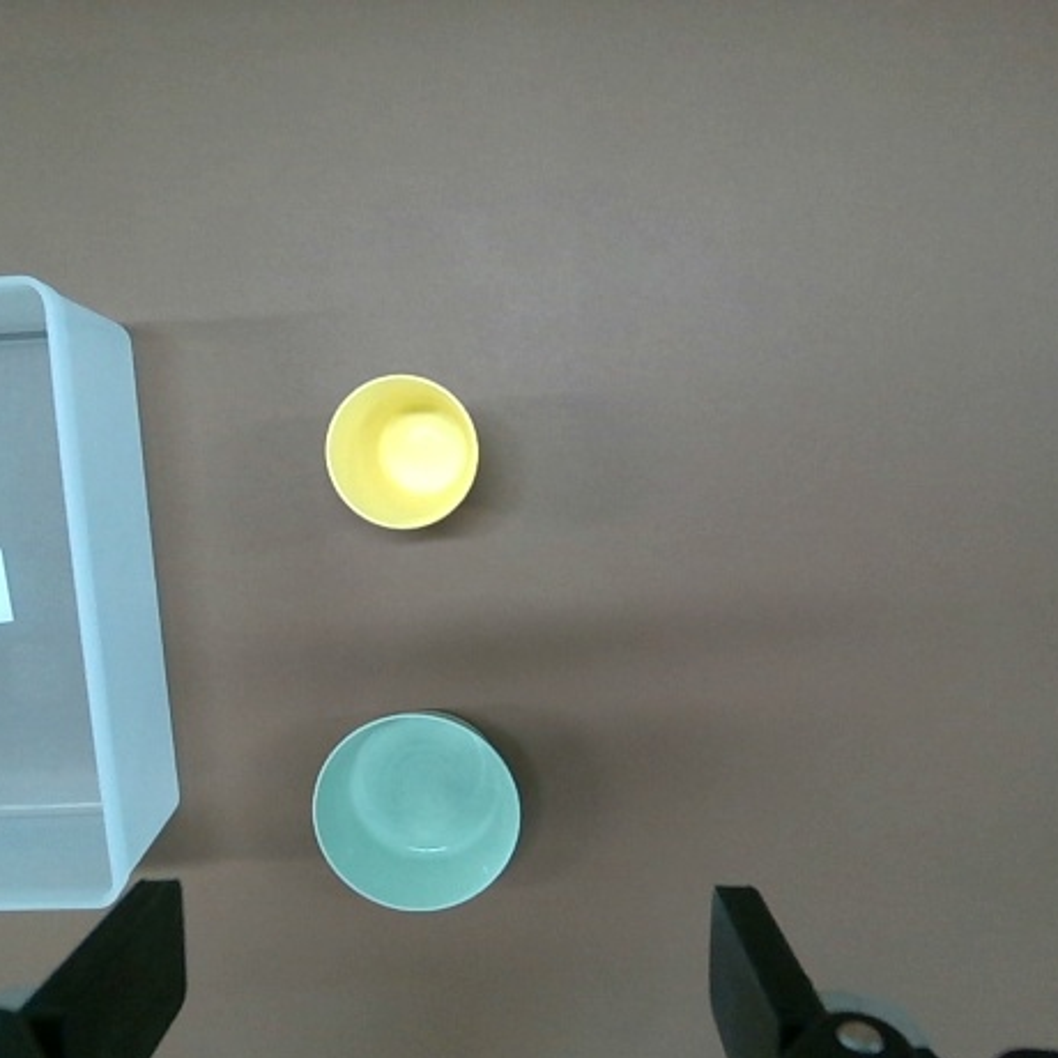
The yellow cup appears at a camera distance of 52.1 cm.
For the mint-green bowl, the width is 12.3 cm.
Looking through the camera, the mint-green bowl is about 56.2 cm away.
